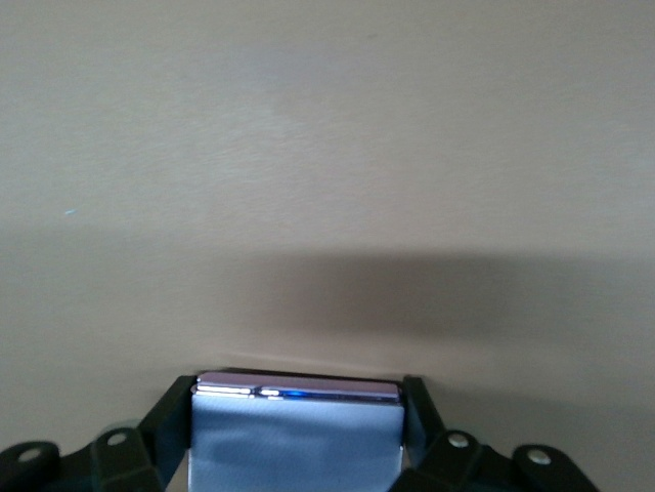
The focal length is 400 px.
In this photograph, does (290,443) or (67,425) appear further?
(67,425)

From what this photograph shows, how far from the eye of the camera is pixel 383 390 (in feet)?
0.46

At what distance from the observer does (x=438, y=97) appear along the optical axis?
0.465 feet

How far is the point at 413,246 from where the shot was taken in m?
0.15

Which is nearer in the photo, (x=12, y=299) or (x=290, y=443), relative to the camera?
(x=290, y=443)

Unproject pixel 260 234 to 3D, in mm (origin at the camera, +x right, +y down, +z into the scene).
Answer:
(-26, -5, 149)

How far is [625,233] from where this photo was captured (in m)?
0.14

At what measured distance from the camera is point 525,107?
0.14 meters

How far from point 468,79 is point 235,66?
0.09 metres

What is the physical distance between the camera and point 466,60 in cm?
14.0

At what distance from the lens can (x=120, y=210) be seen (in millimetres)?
151

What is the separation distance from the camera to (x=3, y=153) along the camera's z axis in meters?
0.15

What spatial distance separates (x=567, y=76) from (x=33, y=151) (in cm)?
20.1

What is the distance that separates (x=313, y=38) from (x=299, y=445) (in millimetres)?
143

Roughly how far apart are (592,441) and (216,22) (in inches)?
8.21

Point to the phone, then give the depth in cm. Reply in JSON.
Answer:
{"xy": [297, 436], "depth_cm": 13.3}

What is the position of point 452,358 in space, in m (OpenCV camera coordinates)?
(0.046, 0.041, 0.147)
